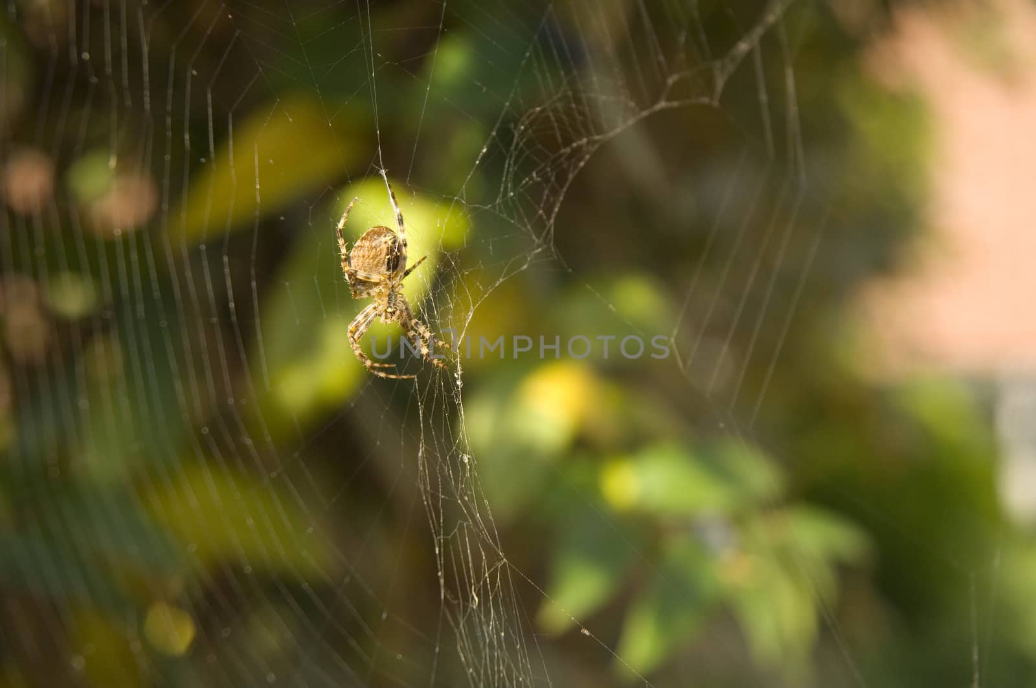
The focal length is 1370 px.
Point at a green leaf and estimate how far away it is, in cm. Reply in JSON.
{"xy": [274, 160], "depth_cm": 37.2}
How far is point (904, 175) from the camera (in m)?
0.523
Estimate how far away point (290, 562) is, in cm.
41.3
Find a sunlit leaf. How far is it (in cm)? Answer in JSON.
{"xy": [241, 521], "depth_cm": 41.0}
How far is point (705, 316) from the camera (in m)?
0.456
